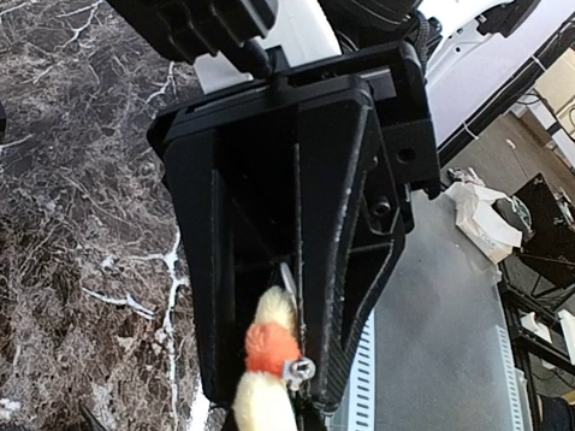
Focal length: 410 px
**Question:** What is the direct line distance between pixel x=87, y=236 and pixel x=231, y=169 (cm)? Digits only.
**Answer:** 29.1

**Question:** What is the direct line distance between pixel x=528, y=40 and pixel x=173, y=82 (cm)? Digits only.
**Answer:** 64.5

**Question:** What is the direct line distance between pixel x=33, y=303 and pixel x=217, y=82 (cm)? Digits only.
**Answer:** 27.1

**Question:** Tell me how far into the scene pixel x=231, y=169 sits, measured from the camera. [cm] Digits only.
**Answer:** 13.2

**Question:** Tell me which of pixel x=33, y=303 and pixel x=217, y=82 is more distant from the lens.
**Answer:** pixel x=33, y=303

**Question:** Pixel x=173, y=82 — depth (cm)? Digits only.
**Answer:** 58.3

**Question:** At what distance from the camera does pixel x=528, y=40 appear (cm)? Digits only.
**Answer:** 64.2

